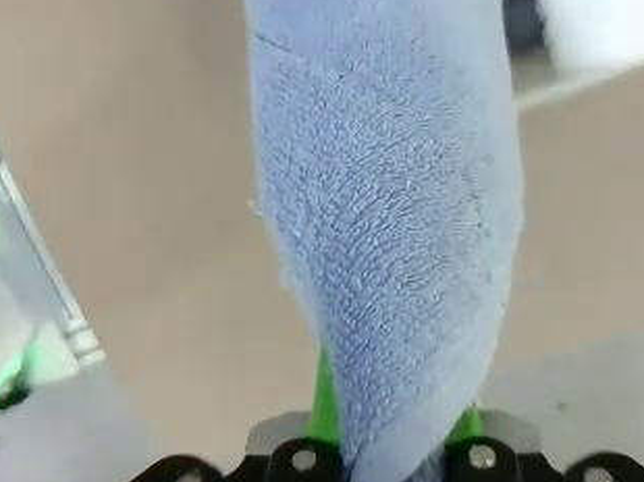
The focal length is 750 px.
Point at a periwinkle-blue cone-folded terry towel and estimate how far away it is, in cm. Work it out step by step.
Position in the image: (381, 82)
Endpoints: (259, 163), (515, 140)
Size in pixels = sqrt((515 - 259)^2 + (163 - 140)^2) = 257 px
Actual size ≈ 4.6 cm
Depth = focal length * actual size / size in pixels = 750 * 4.6 / 257 = 13.4 cm
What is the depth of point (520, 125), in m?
0.62
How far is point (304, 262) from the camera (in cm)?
12.4
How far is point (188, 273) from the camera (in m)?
0.65
